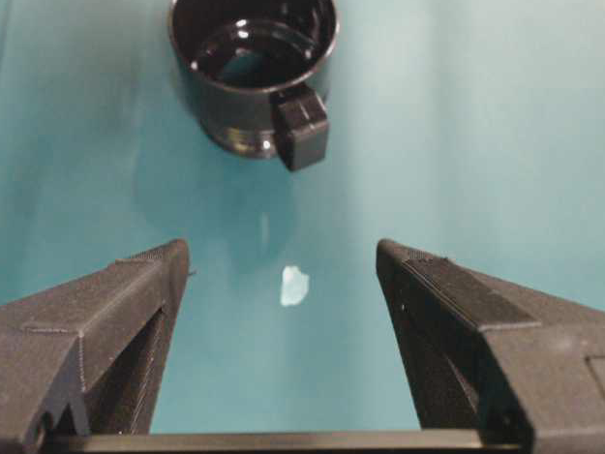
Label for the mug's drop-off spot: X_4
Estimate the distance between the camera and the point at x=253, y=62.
Roughly 317 mm.

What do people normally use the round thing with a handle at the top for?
It is normally used for drinking, such as coffee or tea.

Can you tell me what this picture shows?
A dark, glossy mug sits on a pale blue-green surface, seen from above between the two jaws of a gripper.

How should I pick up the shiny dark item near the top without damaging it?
Grip it gently by its handle or rim and keep it upright.

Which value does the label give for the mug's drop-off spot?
The label gives X_4 for the mug's drop-off spot.

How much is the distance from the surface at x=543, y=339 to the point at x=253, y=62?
Best guess: 253 mm.

